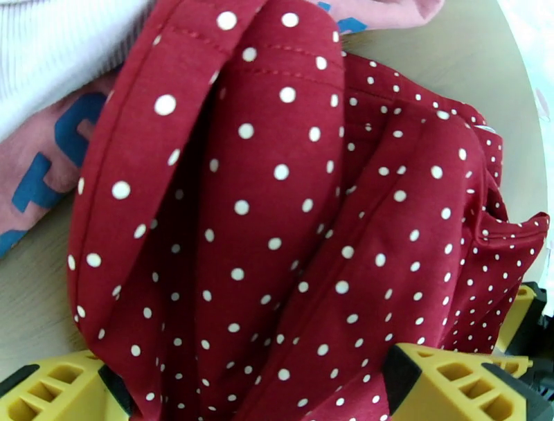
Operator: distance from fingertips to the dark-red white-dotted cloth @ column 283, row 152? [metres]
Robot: 0.067 m
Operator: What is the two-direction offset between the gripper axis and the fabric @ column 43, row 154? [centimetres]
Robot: 7.0 cm left and 7.1 cm up
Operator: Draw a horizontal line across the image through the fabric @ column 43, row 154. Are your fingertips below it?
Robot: yes
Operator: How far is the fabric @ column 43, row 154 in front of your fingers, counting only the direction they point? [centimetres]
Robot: 1.1 cm
